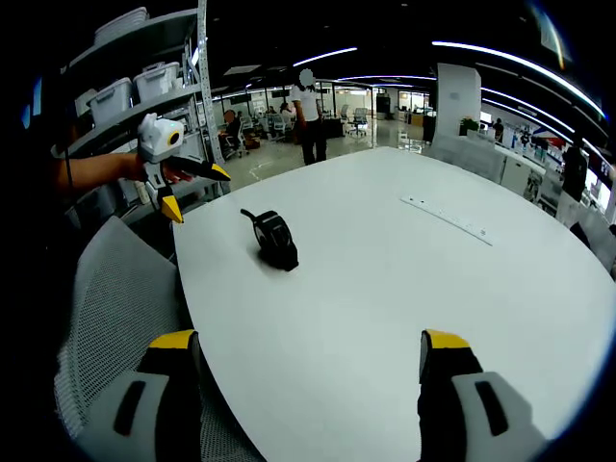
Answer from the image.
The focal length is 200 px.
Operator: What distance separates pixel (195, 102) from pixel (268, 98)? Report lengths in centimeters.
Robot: 506.8 centimeters
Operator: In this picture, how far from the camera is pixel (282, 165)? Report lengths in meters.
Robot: 3.269 meters
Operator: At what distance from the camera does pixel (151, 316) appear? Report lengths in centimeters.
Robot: 22.3 centimeters
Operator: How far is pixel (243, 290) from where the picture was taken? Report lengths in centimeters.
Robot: 32.8 centimeters
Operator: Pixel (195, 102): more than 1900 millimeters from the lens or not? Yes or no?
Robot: no
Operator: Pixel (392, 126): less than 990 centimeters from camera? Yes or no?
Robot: yes
